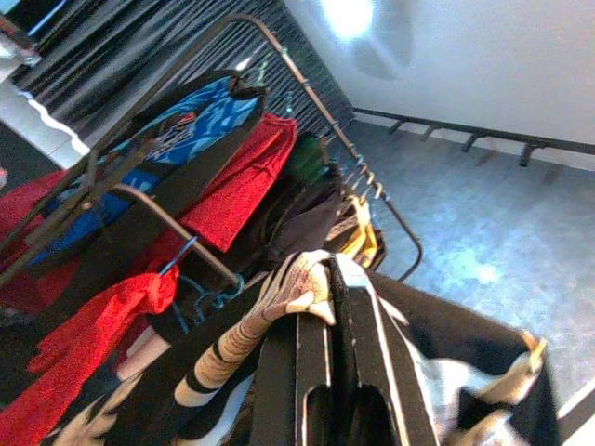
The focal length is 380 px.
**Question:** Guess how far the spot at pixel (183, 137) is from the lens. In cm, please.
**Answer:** 76.6 cm or so.

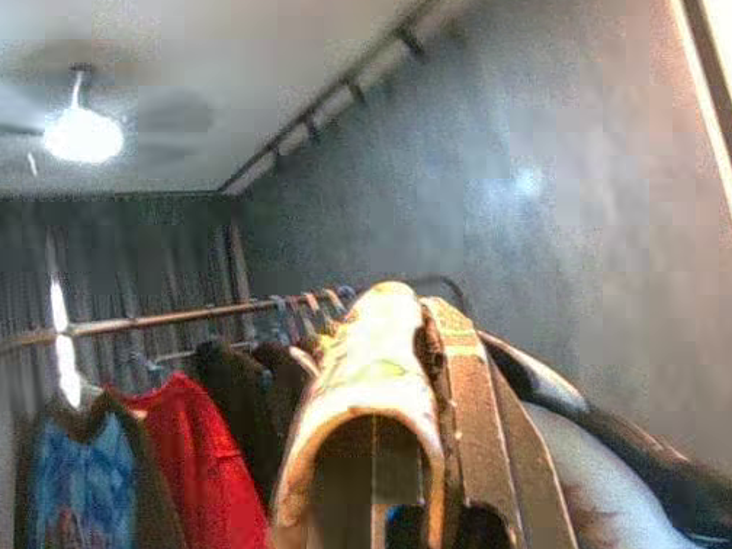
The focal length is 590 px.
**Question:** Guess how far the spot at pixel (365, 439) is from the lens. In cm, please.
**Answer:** 6.8 cm or so.

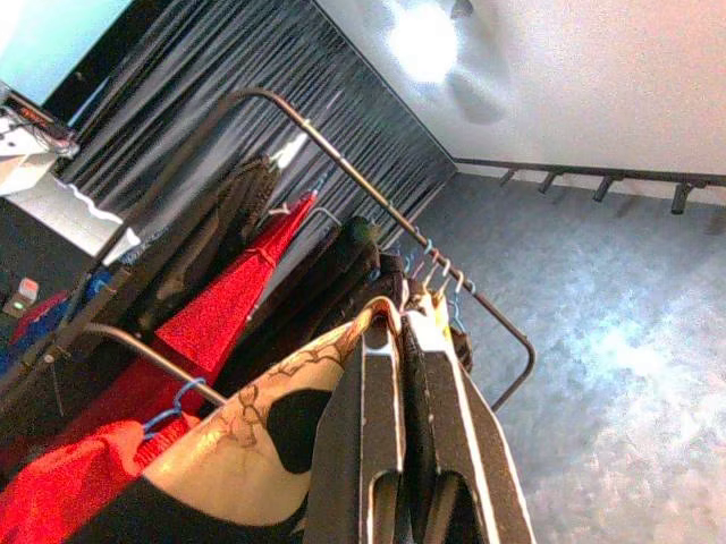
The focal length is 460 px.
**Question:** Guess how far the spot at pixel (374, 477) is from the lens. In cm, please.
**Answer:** 6.1 cm or so.

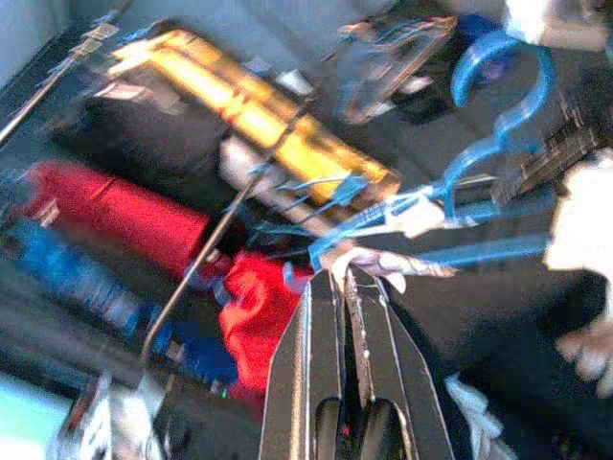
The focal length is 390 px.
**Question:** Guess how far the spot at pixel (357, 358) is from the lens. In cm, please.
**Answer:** 7.4 cm or so.

